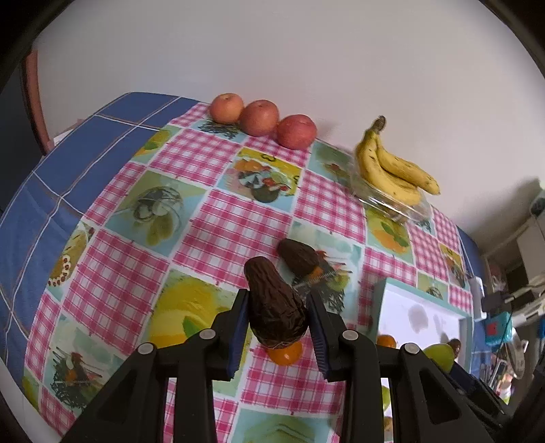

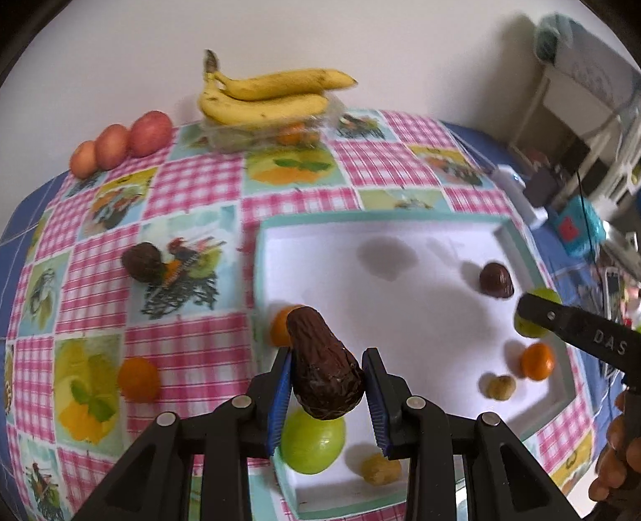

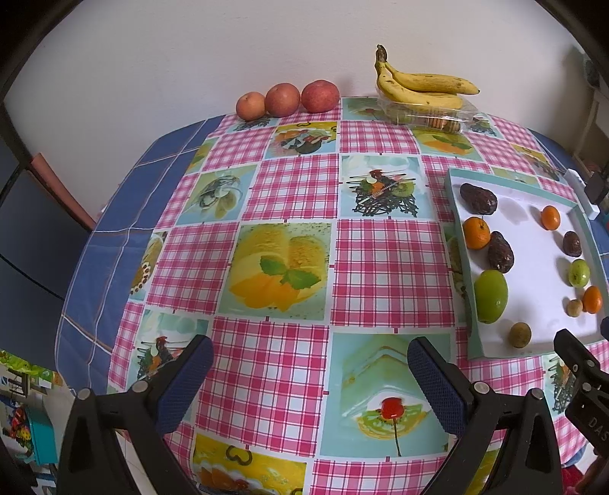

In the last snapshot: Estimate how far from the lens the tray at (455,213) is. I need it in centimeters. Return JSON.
{"result_cm": 21.7}
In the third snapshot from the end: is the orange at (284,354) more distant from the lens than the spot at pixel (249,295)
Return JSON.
{"result": true}
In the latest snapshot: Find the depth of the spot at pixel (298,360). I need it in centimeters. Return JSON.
{"result_cm": 19.9}
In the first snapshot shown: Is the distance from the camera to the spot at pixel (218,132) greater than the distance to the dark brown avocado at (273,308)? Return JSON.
{"result": true}
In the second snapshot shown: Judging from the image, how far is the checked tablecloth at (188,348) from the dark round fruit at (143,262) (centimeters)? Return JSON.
{"result_cm": 8.6}
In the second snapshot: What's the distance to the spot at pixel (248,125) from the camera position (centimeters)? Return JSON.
{"result_cm": 26.6}
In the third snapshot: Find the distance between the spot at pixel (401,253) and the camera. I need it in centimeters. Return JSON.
{"result_cm": 23.2}
